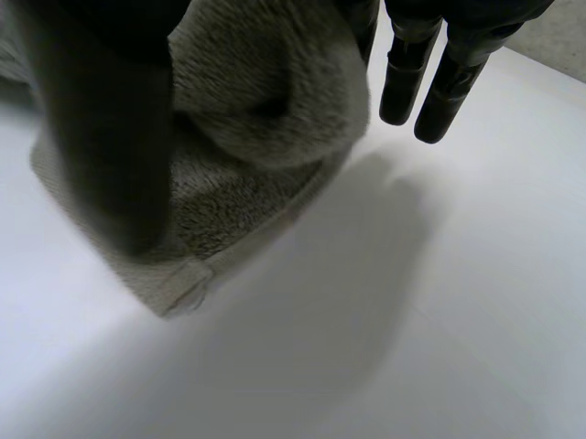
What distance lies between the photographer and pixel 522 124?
36.2 cm

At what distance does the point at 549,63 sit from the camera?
496 mm

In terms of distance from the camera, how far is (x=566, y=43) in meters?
0.48

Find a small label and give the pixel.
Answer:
(183, 284)

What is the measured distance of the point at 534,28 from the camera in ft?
1.62

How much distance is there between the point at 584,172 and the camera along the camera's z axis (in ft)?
1.07

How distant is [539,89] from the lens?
1.413ft

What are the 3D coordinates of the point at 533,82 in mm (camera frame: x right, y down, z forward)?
(300, -165, 440)

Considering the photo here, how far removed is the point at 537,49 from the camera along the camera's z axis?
0.50m

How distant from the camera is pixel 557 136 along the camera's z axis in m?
0.36
